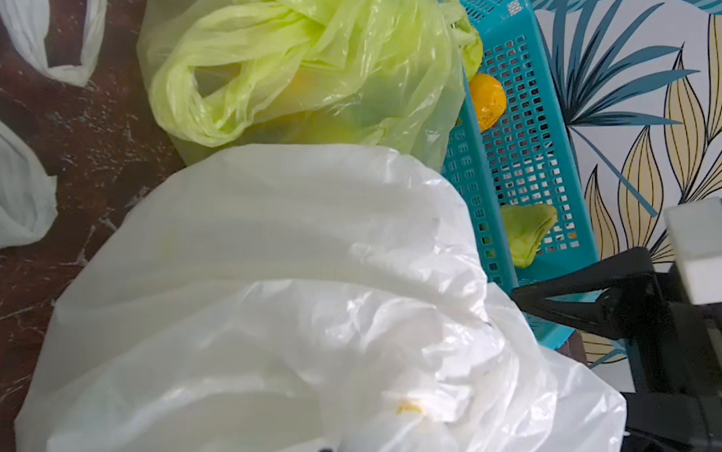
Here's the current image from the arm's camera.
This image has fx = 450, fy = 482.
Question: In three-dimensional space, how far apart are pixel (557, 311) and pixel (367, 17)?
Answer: 20.2 cm

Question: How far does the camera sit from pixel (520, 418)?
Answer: 12.7 cm

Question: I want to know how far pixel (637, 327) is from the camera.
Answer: 28.7 cm

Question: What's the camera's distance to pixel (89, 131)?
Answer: 23.6 cm

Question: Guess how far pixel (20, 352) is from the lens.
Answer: 19.7 cm

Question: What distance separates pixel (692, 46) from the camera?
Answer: 70.2 cm

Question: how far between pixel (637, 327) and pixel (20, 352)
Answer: 33.4 cm

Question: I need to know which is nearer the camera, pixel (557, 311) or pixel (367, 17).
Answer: Pixel (367, 17)

